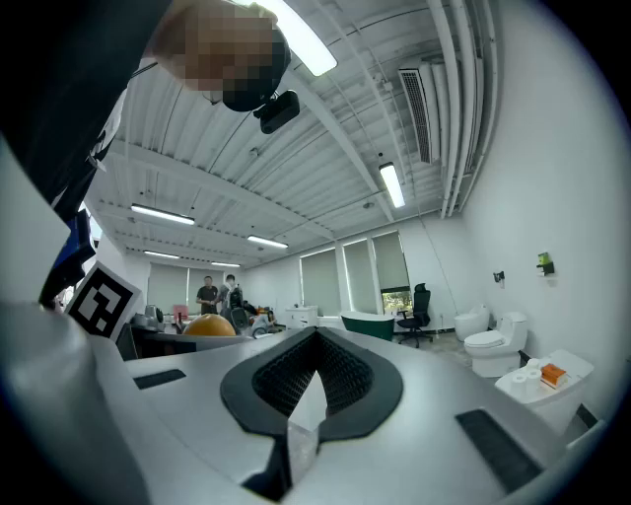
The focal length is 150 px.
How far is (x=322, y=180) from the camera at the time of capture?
222.2 centimetres

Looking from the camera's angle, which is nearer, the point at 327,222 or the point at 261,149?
the point at 261,149

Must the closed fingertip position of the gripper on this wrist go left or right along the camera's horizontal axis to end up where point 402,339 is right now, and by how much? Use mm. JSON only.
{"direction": "right", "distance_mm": 1710}

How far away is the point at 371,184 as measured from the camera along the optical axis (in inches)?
81.51

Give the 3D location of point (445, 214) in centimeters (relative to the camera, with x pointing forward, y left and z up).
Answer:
(274.8, -296.0, 93.4)

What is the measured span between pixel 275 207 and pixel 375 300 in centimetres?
316.9

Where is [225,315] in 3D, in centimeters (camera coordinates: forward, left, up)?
(253.1, 177.7, -117.2)

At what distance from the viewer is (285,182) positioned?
2196 mm

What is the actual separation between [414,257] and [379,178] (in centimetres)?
202.7

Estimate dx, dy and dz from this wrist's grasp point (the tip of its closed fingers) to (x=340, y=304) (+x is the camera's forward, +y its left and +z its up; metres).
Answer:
(3.988, -0.692, -1.349)

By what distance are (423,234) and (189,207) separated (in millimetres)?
5062

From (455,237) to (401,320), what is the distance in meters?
2.157

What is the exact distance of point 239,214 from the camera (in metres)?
2.888

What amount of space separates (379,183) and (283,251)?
3971mm

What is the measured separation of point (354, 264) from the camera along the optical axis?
4118 mm

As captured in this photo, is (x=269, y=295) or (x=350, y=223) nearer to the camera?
(x=350, y=223)

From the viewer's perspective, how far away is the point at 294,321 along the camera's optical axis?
168.63 inches

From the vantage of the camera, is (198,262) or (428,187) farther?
(198,262)

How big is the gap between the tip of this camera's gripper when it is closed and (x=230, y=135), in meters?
2.049

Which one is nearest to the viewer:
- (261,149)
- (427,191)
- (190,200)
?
(261,149)

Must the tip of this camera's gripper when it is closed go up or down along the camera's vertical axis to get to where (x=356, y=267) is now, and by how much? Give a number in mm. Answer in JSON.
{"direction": "down", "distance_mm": 303}

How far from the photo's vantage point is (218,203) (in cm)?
242.5

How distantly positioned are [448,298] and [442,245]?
45.66 inches

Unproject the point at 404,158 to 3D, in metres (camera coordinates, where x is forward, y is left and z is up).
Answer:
(1.745, -1.270, 1.395)

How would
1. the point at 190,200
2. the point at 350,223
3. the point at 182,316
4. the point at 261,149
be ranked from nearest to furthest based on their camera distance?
the point at 261,149 → the point at 190,200 → the point at 350,223 → the point at 182,316

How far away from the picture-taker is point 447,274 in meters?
2.565

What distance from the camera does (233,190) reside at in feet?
6.614
